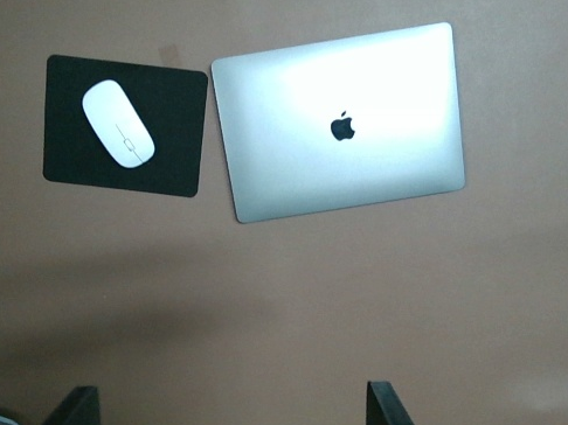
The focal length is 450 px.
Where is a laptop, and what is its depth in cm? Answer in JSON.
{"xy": [347, 123], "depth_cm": 57.8}
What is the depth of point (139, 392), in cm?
65.0
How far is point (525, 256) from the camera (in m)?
0.612
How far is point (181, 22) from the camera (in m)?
0.563
